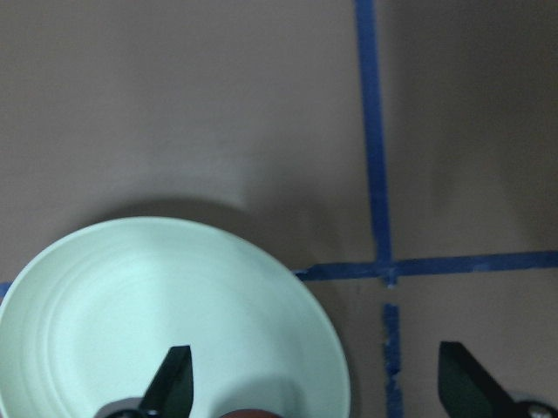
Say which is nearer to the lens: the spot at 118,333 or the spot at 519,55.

The spot at 519,55

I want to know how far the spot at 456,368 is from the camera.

131 millimeters

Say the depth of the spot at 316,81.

213 millimeters

